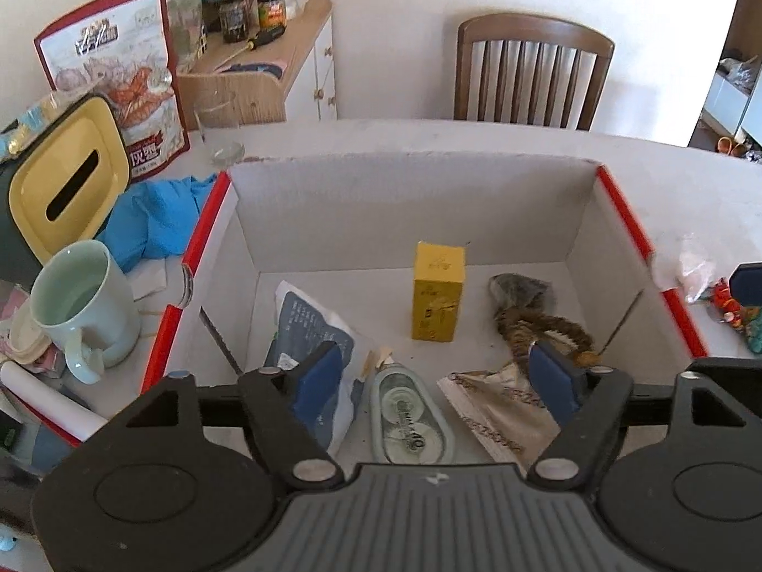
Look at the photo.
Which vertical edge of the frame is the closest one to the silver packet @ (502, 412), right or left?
right
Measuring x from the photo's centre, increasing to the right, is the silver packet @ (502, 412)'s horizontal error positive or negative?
positive
